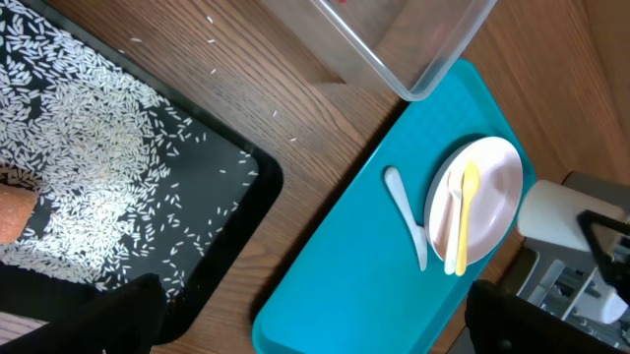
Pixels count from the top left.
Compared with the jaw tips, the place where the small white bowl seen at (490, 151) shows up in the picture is higher.
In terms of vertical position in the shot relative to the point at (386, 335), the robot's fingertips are further up.
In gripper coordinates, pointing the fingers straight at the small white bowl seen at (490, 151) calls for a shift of 0.236 m right and 0.086 m down.
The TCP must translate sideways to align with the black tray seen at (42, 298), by 0.202 m left.
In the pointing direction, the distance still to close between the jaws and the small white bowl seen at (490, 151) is 0.333 m.
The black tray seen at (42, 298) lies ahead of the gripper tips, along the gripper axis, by 0.100 m.
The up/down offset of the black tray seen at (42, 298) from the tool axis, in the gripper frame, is 0.112 m down.
